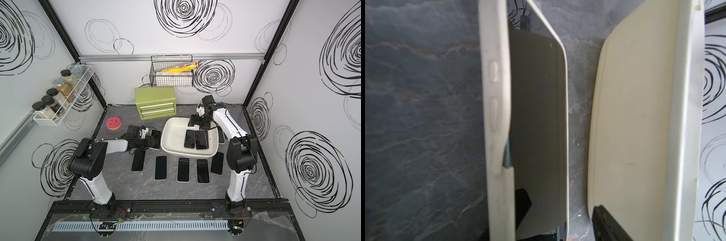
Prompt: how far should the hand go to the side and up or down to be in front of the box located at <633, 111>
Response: right 0.060m / up 0.051m

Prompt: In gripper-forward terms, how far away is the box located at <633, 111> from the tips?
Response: approx. 0.039m

